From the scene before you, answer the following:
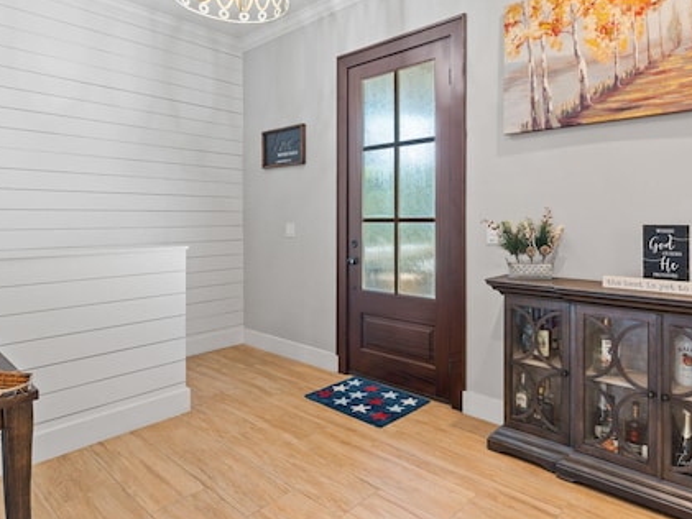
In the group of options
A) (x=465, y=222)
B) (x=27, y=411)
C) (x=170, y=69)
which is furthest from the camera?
(x=170, y=69)

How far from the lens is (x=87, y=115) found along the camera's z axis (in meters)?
3.68

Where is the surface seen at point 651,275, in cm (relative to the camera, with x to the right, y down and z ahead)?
(140, 7, 199)

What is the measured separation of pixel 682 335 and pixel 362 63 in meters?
2.68

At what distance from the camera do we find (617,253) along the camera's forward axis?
219 centimetres

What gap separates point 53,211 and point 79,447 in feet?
5.81

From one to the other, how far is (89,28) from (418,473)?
3827mm

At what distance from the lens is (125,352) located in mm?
2854

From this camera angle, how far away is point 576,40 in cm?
222

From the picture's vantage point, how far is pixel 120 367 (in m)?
2.84

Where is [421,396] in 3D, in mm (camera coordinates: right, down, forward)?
(522, 911, 3137)

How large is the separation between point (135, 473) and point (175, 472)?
18cm

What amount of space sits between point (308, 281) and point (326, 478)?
1886 millimetres

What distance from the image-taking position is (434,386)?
10.1ft

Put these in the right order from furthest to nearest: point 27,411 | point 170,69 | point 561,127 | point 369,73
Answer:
point 170,69
point 369,73
point 561,127
point 27,411

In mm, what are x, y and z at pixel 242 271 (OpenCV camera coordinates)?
(-969, 105, 4632)

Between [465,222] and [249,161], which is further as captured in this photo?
[249,161]

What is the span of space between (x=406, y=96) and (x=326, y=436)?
7.23 ft

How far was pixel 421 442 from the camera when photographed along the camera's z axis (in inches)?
100

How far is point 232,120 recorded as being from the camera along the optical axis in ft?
14.6

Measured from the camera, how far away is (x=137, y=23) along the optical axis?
384 cm

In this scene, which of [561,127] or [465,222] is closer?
[561,127]

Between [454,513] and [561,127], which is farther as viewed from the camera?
[561,127]
